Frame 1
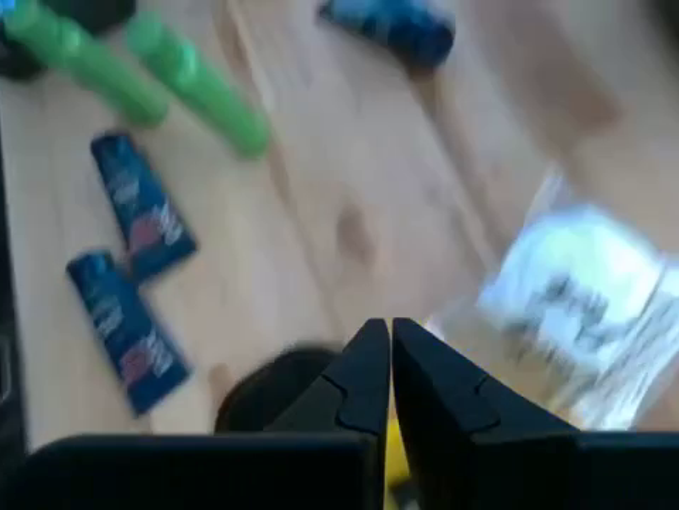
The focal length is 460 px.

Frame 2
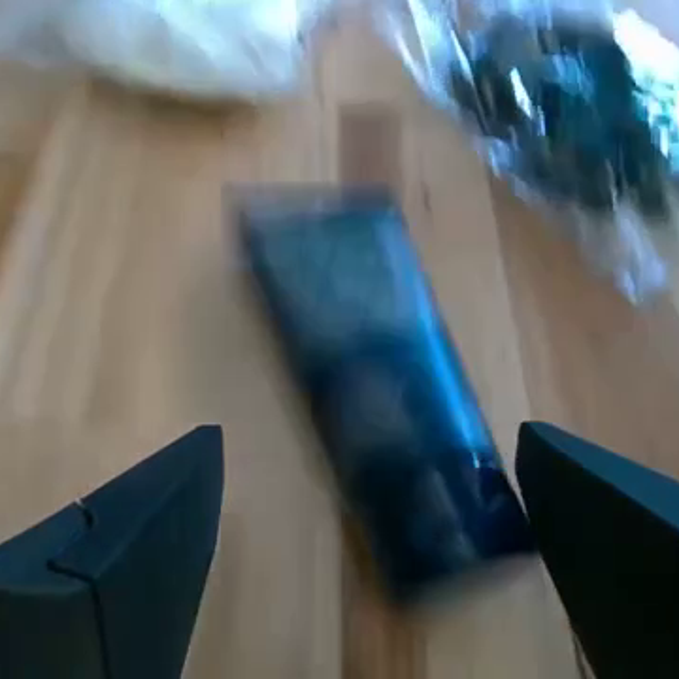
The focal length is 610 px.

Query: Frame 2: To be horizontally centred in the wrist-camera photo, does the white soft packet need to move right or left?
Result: right
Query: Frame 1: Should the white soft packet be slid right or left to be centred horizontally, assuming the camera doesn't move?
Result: left
